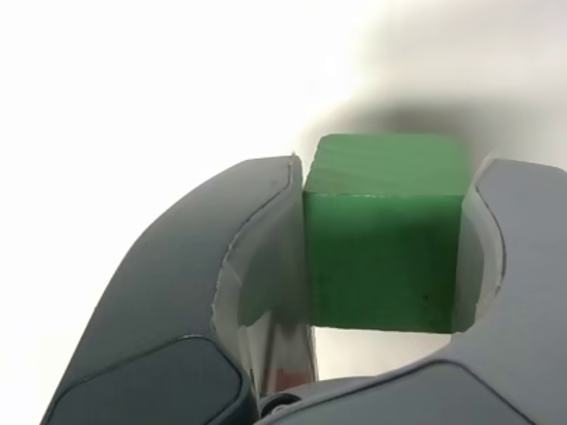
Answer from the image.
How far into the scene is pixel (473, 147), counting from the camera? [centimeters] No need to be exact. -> 23 cm
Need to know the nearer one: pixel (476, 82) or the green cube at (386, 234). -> the green cube at (386, 234)
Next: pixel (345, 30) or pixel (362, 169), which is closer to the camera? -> pixel (362, 169)
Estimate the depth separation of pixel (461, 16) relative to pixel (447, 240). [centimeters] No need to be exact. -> 9 cm
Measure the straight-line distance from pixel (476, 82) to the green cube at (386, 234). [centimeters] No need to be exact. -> 13 cm
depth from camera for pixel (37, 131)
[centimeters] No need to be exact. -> 25 cm
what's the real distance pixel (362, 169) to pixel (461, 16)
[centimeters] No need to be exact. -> 12 cm
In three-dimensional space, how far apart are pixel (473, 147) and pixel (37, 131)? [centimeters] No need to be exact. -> 19 cm
